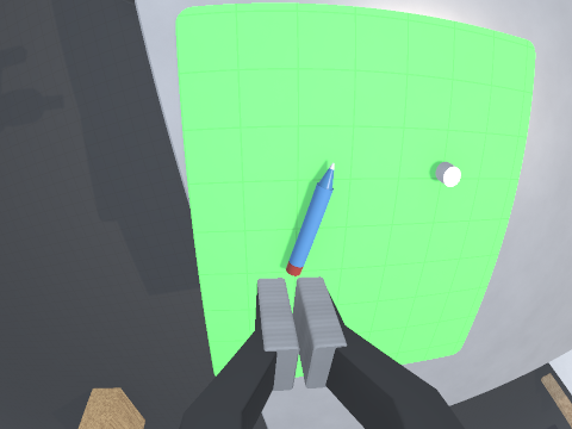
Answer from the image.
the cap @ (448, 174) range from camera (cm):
27.2
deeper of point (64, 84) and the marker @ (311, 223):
point (64, 84)
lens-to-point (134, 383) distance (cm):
139.7
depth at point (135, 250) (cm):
109.6
